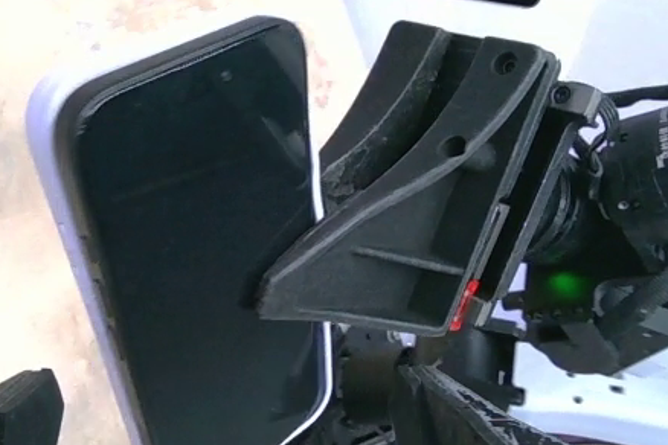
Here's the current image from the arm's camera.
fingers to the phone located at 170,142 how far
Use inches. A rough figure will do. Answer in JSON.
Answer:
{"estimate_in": 2}
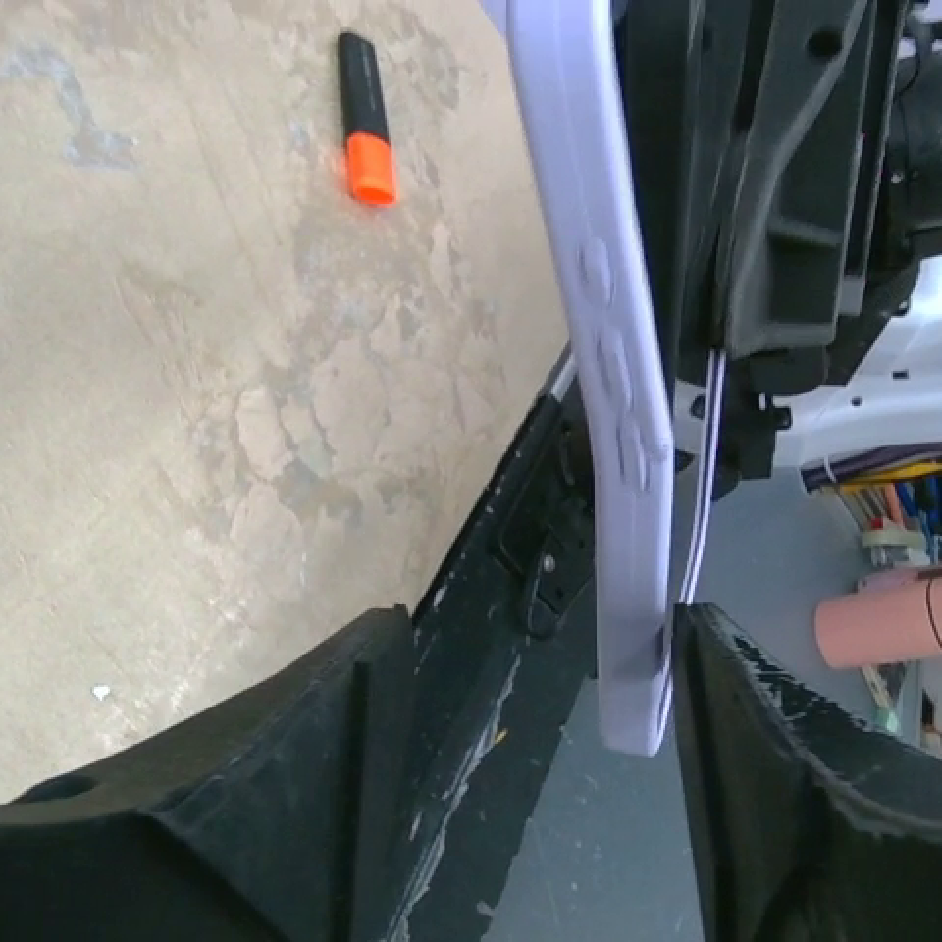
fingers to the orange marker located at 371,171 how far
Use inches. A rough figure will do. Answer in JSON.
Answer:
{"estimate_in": 15}
